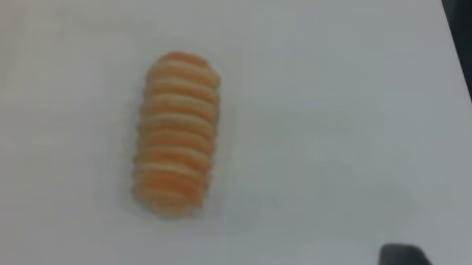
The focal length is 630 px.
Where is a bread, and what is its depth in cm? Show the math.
Pixel: (182, 97)
Opposite edges: (139, 129), (215, 139)
Size in pixels = √((215 − 139)² + (139 − 129)²) = 77 px
Physical size ≈ 6.1 cm
Distance = focal length × physical size / size in pixels = 630 × 6.1 / 77 = 49.9 cm
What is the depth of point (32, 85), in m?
0.55
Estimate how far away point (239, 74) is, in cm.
58.5
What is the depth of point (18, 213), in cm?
48.4
